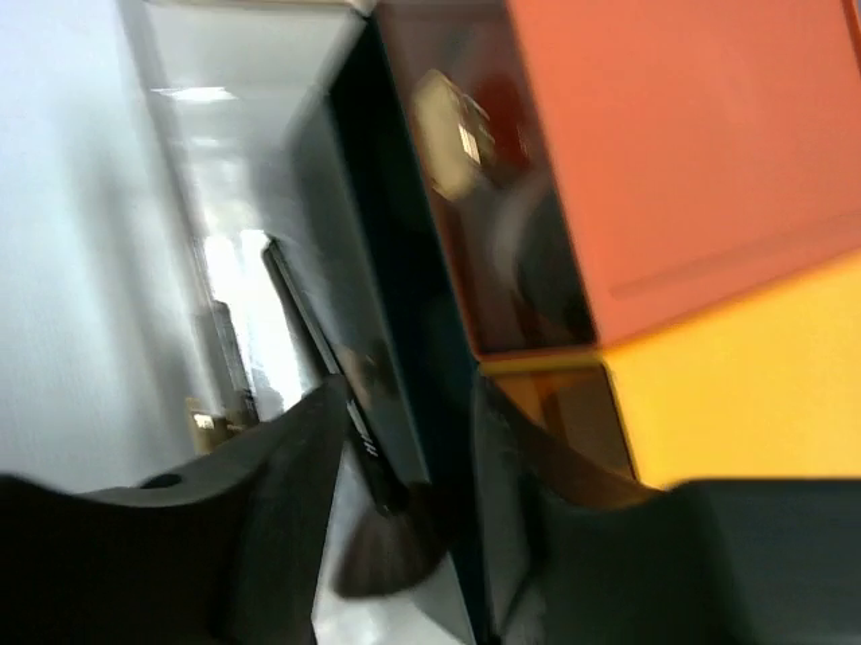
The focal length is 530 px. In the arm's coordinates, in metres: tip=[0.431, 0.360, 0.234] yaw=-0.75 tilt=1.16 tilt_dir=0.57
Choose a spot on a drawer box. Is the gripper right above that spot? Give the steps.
Drawer box: at (635, 161)
Spot straight below the gripper: (251, 413)
Offset right in the picture ≈ 0.069 m
Offset up in the picture ≈ 0.078 m
Picture right, in the arm's axes = (cos(yaw), sin(yaw)) = (cos(-0.75), sin(-0.75)) = (0.732, -0.682)
Picture up, in the arm's axes = (-sin(yaw), cos(yaw)) = (0.682, 0.732)
Move = offset right · picture right + offset up · picture up = 0.069 · (0.732, -0.682) + 0.078 · (0.682, 0.732) = (0.104, 0.010) m
New position = tip + move = (0.431, 0.360) + (0.104, 0.010) = (0.535, 0.370) m
Distance to move = √(0.104² + 0.010²) = 0.104 m
Lined up (within 0.02 m)? 0.104 ≥ 0.02, so no
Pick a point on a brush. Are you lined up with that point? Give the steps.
Brush: at (405, 534)
Spot straight below the gripper: (251, 413)
Offset right in the picture ≈ 0.059 m
Offset up in the picture ≈ -0.061 m
Picture right, in the arm's axes = (cos(yaw), sin(yaw)) = (cos(-0.75), sin(-0.75)) = (0.732, -0.682)
Picture up, in the arm's axes = (-sin(yaw), cos(yaw)) = (0.682, 0.732)
Move = offset right · picture right + offset up · picture up = 0.059 · (0.732, -0.682) + (-0.061) · (0.682, 0.732) = (0.002, -0.085) m
New position = tip + move = (0.431, 0.360) + (0.002, -0.085) = (0.433, 0.275) m
Distance to move = √(0.002² + (-0.085)²) = 0.085 m
Lined up (within 0.02 m)? 0.085 ≥ 0.02, so no
